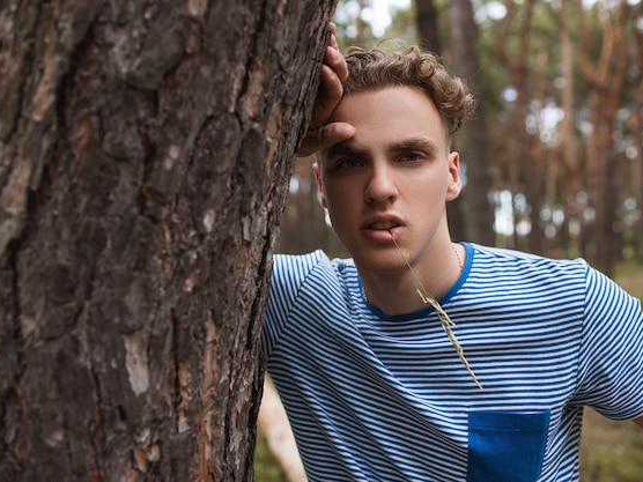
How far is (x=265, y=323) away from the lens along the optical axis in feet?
7.05

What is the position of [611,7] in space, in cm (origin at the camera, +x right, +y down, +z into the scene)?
(809, -653, 1711)

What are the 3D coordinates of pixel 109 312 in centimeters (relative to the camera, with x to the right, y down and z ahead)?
(-38, 13, 108)

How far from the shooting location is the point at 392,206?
1.85 metres

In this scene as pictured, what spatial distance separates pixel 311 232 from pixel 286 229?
898 mm

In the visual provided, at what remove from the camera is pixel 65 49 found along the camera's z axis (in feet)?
3.23

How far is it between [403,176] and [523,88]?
14.5 meters

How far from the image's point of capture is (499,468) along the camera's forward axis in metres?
1.92

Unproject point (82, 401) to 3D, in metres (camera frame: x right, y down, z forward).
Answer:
(-0.43, 0.29, 1.09)

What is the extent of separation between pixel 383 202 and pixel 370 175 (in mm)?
99

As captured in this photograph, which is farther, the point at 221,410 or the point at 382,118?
the point at 382,118

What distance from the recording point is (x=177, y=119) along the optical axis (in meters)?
1.07

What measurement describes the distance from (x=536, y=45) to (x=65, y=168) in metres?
24.2

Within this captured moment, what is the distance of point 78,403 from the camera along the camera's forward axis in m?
1.09

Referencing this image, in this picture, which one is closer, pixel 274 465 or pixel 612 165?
pixel 274 465

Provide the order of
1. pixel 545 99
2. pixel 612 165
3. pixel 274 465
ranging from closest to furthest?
pixel 274 465
pixel 612 165
pixel 545 99

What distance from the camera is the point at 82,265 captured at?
1047mm

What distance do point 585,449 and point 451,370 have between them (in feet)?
14.5

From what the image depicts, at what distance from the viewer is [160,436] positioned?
1.20 metres

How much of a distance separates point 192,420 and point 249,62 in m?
0.73

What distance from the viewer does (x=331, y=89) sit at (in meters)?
1.59

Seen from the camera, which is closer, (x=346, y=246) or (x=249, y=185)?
(x=249, y=185)

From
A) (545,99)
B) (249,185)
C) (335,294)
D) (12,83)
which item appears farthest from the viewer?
(545,99)
